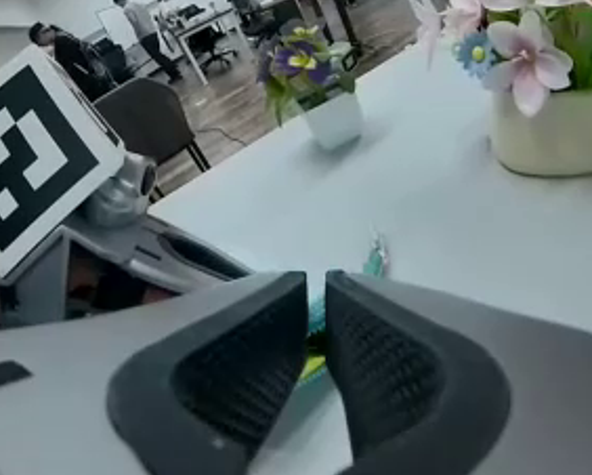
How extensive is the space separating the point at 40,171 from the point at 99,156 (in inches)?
0.90

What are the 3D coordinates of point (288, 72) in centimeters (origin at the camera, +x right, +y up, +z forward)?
(-0.9, 16.3, 28.9)

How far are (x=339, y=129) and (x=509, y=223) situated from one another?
21.3cm

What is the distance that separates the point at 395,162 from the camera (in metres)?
0.318

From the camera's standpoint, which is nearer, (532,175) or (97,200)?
(97,200)

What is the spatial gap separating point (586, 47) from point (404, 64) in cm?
35.8

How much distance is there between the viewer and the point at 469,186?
26.0 centimetres

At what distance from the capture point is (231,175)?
43.3 cm

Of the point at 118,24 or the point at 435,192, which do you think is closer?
the point at 435,192

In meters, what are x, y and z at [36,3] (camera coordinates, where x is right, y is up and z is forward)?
(-4.492, 3.385, 3.485)

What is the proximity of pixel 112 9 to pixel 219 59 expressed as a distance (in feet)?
7.348

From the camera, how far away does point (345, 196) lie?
0.320 metres

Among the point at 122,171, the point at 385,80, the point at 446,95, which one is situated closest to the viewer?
the point at 122,171

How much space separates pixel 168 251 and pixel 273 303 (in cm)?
8.5

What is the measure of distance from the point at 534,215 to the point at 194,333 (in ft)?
0.819

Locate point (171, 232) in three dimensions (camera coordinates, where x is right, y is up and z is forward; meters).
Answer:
(-0.075, 0.000, 0.192)

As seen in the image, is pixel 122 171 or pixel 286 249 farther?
pixel 286 249

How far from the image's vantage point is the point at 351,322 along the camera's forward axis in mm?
101

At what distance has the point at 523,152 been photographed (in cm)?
22.2

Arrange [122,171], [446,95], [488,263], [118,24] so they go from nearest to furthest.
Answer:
[122,171]
[488,263]
[446,95]
[118,24]

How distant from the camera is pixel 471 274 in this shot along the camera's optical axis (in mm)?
217

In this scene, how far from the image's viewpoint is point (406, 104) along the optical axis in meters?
0.377

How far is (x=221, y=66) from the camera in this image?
12.822 ft
